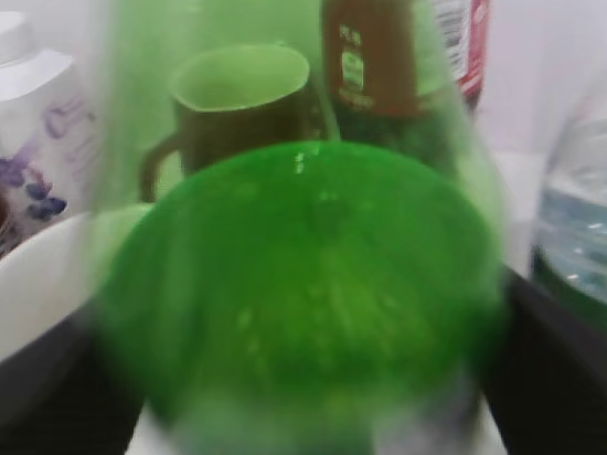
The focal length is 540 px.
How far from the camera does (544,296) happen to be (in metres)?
0.10

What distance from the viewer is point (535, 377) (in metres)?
0.09

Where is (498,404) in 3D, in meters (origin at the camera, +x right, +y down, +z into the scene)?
(0.039, 0.035, 0.109)

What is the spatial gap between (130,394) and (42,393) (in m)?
0.03

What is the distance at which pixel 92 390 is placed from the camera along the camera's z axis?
9.4cm

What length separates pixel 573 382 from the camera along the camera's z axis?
0.262 ft

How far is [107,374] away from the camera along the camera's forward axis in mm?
99

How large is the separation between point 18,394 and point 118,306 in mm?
29

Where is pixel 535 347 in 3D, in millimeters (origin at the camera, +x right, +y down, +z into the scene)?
(39, 20, 92)

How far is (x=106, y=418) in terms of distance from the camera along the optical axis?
0.326ft

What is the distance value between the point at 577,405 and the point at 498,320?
1.13 inches

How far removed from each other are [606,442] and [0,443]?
75 millimetres

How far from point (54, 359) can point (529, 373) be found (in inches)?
3.06

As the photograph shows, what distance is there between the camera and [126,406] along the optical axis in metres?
0.11

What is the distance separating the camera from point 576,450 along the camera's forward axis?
79mm

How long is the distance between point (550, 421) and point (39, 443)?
0.08 metres

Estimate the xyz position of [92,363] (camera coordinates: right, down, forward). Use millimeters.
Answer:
(-35, 22, 93)

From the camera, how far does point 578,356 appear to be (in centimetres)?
8.2
